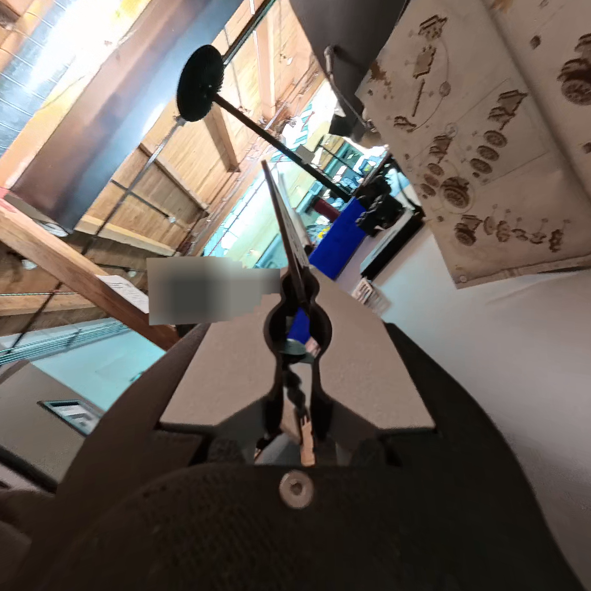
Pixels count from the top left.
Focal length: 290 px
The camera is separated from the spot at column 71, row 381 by 3.89 metres.
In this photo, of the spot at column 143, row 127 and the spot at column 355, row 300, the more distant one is the spot at column 143, row 127.
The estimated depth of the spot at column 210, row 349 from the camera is 0.08 metres.
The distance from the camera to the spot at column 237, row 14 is 3.58 metres.
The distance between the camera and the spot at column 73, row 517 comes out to 0.05 metres.
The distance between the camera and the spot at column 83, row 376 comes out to 4.11 metres.
